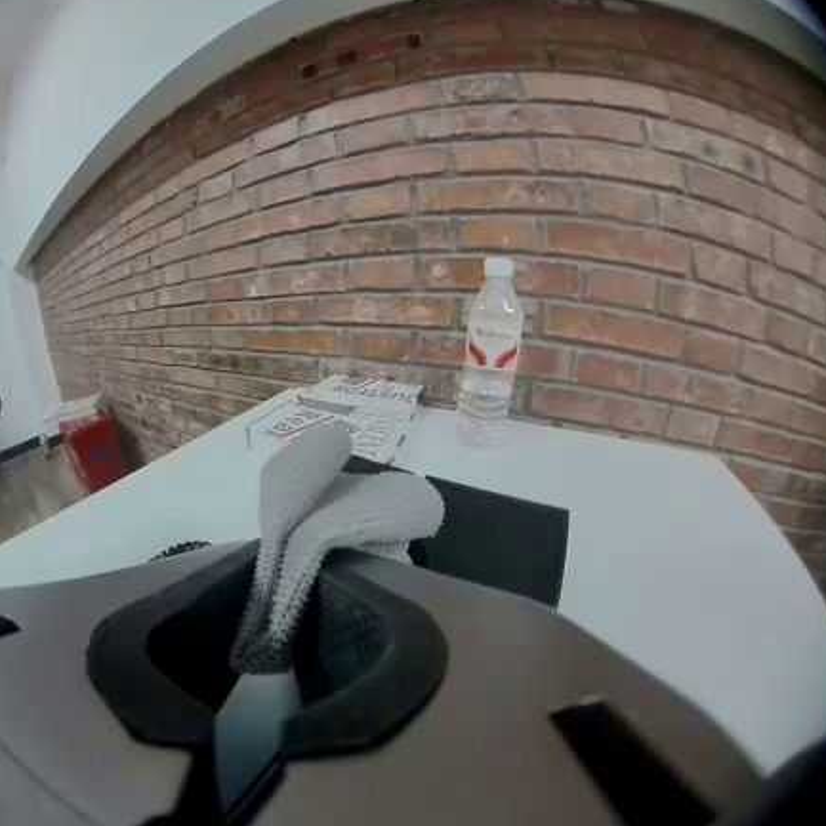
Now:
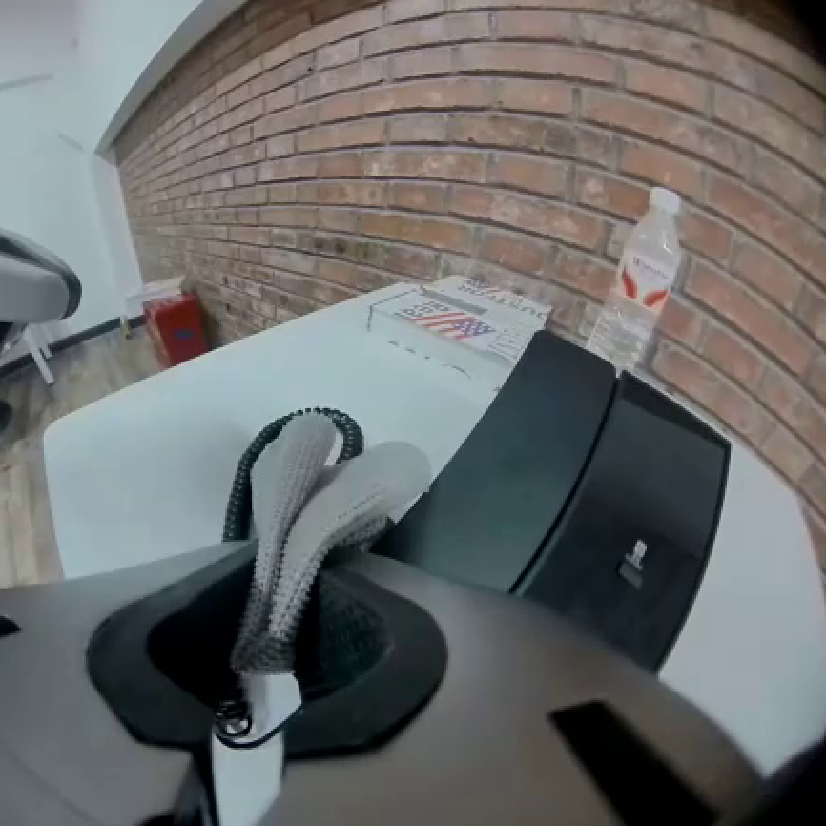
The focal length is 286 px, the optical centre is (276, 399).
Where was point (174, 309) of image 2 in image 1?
[90, 429]
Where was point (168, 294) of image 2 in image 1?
[84, 414]
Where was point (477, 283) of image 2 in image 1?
[353, 379]
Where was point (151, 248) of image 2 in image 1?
[68, 366]
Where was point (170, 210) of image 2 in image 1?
[84, 330]
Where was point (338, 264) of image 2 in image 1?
[235, 377]
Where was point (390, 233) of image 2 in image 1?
[273, 346]
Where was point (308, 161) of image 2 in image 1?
[197, 286]
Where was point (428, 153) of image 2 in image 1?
[294, 272]
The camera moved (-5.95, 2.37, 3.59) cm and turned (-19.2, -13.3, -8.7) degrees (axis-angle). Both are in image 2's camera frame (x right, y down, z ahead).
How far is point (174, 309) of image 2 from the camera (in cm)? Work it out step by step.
In image 1: (90, 429)
Lens distortion: too large to triangulate
Depth ~ 114.3 cm
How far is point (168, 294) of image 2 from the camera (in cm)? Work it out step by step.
In image 1: (84, 414)
Lens distortion: too large to triangulate
Depth ~ 121.2 cm
